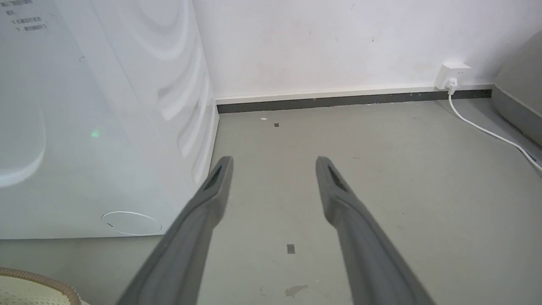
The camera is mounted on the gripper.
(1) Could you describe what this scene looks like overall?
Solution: Two grey gripper fingers reach out over a mostly bare grey floor toward a pale wall with a dark strip along its base. A large white appliance-like object with a small green light stands on the left, and a white cord runs from a plug low on the wall at the right. Part of a beige rimmed object shows in the bottom left corner.
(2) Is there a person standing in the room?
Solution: No, nobody is visible.
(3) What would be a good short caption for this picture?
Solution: Gripper over a bare grey floor
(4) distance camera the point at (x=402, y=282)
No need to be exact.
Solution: 6 centimeters.
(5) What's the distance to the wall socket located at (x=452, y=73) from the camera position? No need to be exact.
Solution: 73 centimeters.
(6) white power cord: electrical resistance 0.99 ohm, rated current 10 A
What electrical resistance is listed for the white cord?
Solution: 0.99 ohm
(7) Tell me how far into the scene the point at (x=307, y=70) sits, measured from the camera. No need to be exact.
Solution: 73 centimeters.
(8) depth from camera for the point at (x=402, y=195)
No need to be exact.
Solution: 55 centimeters.
